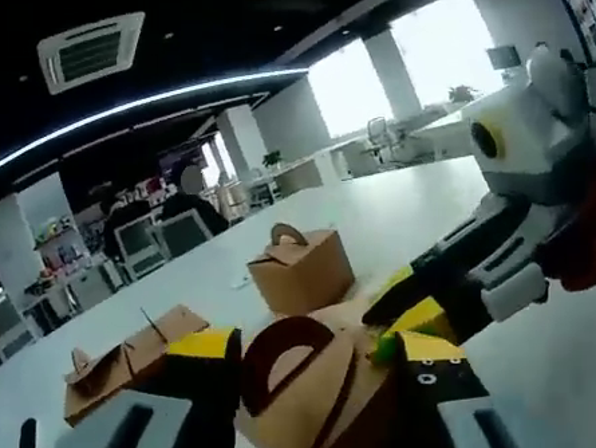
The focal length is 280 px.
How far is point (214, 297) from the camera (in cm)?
52.2
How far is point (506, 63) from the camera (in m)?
2.958
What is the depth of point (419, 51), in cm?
373.7
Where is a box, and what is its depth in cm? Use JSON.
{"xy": [304, 274], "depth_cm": 33.2}
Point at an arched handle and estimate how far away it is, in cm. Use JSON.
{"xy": [280, 231], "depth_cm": 38.3}
